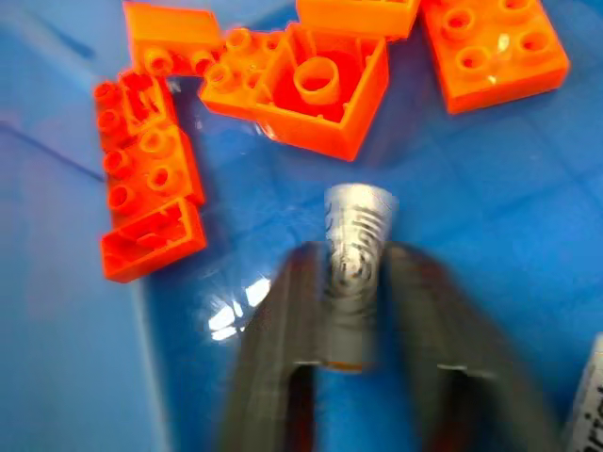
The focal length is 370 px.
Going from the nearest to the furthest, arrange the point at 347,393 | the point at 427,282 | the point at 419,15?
the point at 427,282 → the point at 347,393 → the point at 419,15

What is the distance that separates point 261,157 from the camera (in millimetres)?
131

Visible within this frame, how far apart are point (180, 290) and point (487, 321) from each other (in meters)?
0.091

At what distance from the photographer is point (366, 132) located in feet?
0.397

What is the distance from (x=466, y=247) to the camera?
0.343 feet

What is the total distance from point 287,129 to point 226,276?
5.1cm

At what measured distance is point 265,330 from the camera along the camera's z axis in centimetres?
6.8

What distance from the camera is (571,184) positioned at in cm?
10.2

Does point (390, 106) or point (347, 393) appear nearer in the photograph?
point (347, 393)

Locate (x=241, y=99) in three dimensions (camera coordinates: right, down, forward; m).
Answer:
(-0.018, -0.041, 0.119)

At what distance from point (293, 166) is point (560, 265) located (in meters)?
0.083

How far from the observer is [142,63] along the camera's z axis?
128mm

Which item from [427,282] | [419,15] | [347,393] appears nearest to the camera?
[427,282]

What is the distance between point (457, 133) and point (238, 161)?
73 millimetres

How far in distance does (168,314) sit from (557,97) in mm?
138

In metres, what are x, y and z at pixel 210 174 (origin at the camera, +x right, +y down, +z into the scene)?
(-0.031, -0.019, 0.134)

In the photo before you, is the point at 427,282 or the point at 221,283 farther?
the point at 221,283

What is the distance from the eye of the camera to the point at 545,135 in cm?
10.8

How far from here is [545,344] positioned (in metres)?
0.092

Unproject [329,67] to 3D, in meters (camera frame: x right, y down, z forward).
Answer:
(0.010, -0.048, 0.112)

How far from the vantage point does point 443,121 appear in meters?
0.118

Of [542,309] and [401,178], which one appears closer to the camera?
[542,309]

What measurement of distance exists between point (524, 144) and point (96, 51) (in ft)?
0.509
